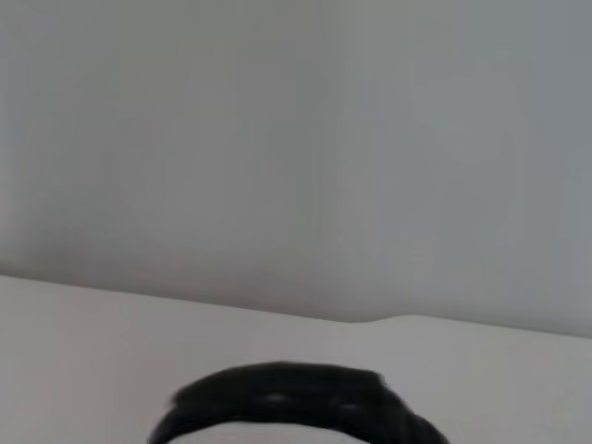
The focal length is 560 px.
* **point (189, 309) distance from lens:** 0.46 m
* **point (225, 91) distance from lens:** 0.42 m
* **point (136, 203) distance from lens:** 0.47 m
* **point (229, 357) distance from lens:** 0.41 m
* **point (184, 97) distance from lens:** 0.42 m
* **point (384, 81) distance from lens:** 0.39 m
